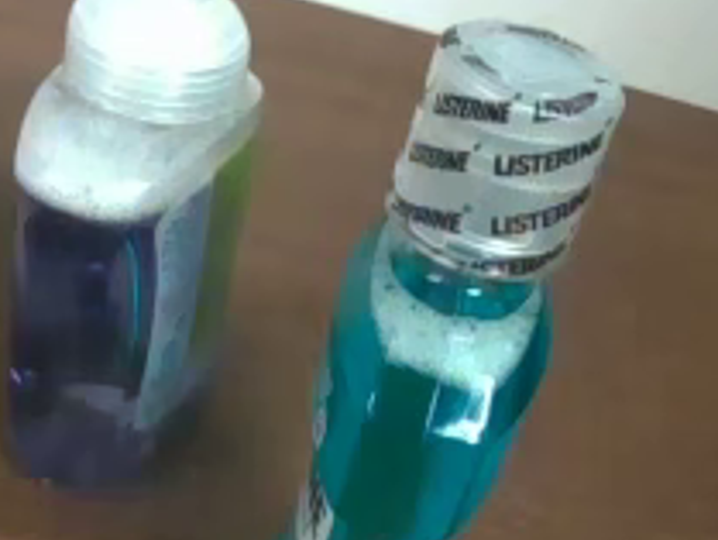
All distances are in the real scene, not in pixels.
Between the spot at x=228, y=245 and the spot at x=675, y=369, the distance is 0.197 meters.
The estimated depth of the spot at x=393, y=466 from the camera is 0.190 meters.
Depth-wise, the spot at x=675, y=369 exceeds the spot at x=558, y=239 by 0.237 meters.
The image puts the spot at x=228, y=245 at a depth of 0.310 meters.
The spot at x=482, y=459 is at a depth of 0.189 meters.
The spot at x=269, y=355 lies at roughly 0.376 meters from the camera.
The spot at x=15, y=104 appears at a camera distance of 0.463 meters.
